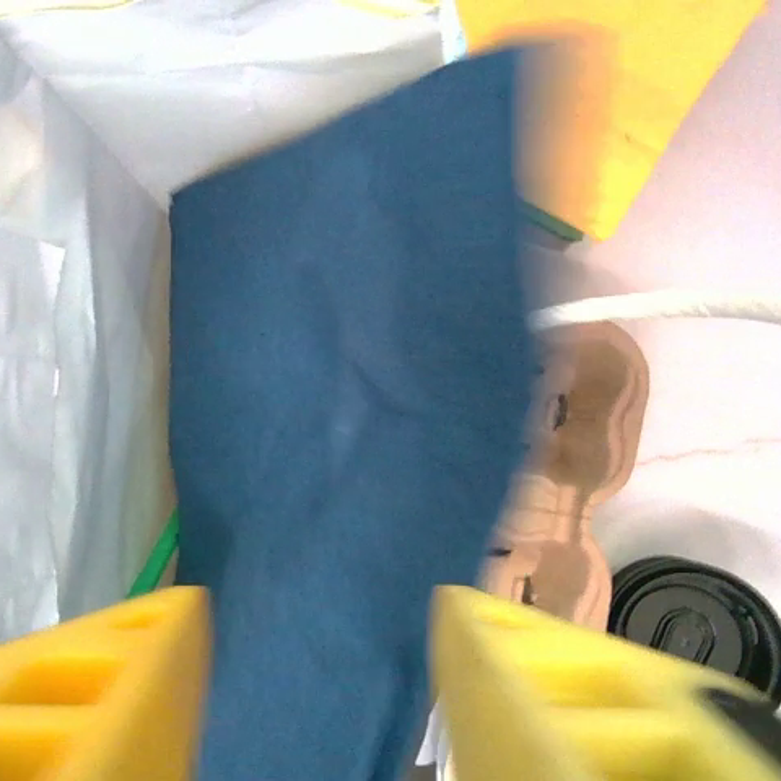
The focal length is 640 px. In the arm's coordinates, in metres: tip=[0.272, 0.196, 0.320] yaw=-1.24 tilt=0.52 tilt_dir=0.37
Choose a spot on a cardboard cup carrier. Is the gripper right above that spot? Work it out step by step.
Cardboard cup carrier: at (576, 472)
Where the gripper would land: (332, 469)
Gap right in the picture ≈ 0.136 m
Gap up in the picture ≈ 0.002 m
Picture right, in the arm's axes = (cos(yaw), sin(yaw)) = (cos(-1.24), sin(-1.24)) = (0.325, -0.946)
Picture up, in the arm's axes = (-sin(yaw), cos(yaw)) = (0.946, 0.325)
Move = gap right × picture right + gap up × picture up = 0.136 × (0.325, -0.946) + 0.002 × (0.946, 0.325) = (0.046, -0.128) m
Goal = tip + move = (0.272, 0.196) + (0.046, -0.128) = (0.318, 0.068) m
Distance to move = √(0.046² + (-0.128)²) = 0.136 m
Lined up (within 0.02 m)? 0.136 ≥ 0.02, so no
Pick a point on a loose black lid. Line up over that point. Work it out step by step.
Loose black lid: at (698, 627)
Where the gripper would land: (332, 469)
Gap right in the picture ≈ 0.206 m
Gap up in the picture ≈ -0.086 m
Picture right, in the arm's axes = (cos(yaw), sin(yaw)) = (cos(-1.24), sin(-1.24)) = (0.325, -0.946)
Picture up, in the arm's axes = (-sin(yaw), cos(yaw)) = (0.946, 0.325)
Move = gap right × picture right + gap up × picture up = 0.206 × (0.325, -0.946) + (-0.086) × (0.946, 0.325) = (-0.014, -0.223) m
Goal = tip + move = (0.272, 0.196) + (-0.014, -0.223) = (0.258, -0.027) m
Distance to move = √((-0.014)² + (-0.223)²) = 0.223 m
Lined up already (within 0.02 m)? 0.223 ≥ 0.02, so no
